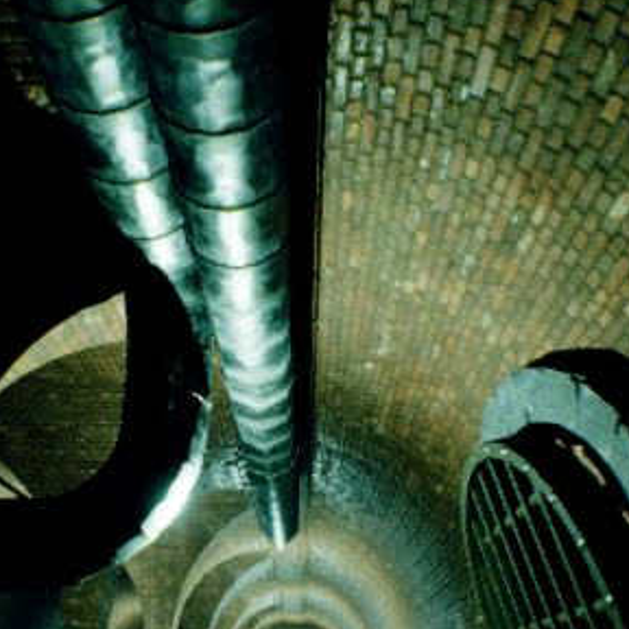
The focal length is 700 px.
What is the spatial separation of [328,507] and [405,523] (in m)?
2.34

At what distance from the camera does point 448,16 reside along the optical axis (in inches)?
145

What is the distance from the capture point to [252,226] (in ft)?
12.2

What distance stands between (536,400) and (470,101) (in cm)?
196

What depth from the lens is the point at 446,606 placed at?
9.21 m

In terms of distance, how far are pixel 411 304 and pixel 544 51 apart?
8.19 ft

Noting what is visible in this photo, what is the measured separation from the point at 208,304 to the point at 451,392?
2703mm

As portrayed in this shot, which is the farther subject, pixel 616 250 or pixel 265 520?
pixel 265 520

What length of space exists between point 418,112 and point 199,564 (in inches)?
437

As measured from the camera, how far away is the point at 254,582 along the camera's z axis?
18442mm

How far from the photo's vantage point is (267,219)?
3764mm

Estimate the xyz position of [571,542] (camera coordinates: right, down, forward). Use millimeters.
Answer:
(1491, 1363, 4134)

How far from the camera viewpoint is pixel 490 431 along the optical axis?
569cm

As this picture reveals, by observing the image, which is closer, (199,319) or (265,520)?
(199,319)

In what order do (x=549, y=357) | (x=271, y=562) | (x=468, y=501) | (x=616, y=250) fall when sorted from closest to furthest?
(x=616, y=250) < (x=549, y=357) < (x=468, y=501) < (x=271, y=562)

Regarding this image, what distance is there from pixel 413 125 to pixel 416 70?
14.3 inches

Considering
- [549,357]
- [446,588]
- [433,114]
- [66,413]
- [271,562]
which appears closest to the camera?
[433,114]

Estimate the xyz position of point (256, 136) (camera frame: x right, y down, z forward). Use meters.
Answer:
(-0.28, -0.76, 3.24)

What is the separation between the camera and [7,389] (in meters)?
7.65

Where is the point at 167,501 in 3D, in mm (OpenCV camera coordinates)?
(-972, 1231, 4368)

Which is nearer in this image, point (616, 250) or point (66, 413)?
point (616, 250)

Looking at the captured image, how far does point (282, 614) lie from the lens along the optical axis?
88.8 feet

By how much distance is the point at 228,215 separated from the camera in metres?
3.61
